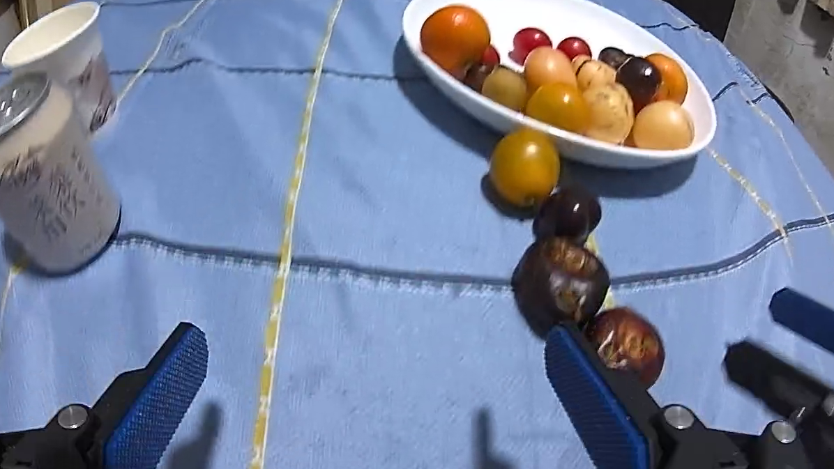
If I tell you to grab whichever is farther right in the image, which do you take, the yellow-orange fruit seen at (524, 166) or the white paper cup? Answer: the yellow-orange fruit
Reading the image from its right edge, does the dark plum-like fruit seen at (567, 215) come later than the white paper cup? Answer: no
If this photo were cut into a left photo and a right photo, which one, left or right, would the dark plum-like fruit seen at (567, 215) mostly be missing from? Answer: left
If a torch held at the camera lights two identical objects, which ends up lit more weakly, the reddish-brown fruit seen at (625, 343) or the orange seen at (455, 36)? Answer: the orange
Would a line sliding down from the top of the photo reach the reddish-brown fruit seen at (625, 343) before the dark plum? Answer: no
